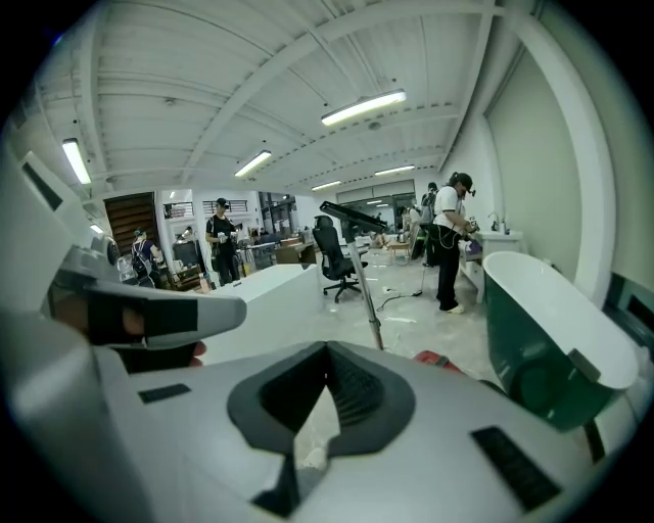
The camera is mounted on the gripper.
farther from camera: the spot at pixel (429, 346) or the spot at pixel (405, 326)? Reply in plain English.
the spot at pixel (405, 326)

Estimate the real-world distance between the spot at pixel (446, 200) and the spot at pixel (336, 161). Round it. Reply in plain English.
Close to 3.8 metres.

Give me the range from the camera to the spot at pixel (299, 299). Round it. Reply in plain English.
The spot at pixel (299, 299) sits about 1.5 metres away.

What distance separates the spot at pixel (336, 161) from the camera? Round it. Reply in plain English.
Depth: 4.0 metres.

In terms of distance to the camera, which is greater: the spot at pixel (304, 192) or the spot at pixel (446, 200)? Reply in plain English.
The spot at pixel (304, 192) is the farther one.

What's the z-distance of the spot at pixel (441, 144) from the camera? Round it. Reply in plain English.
Roughly 2.9 metres.

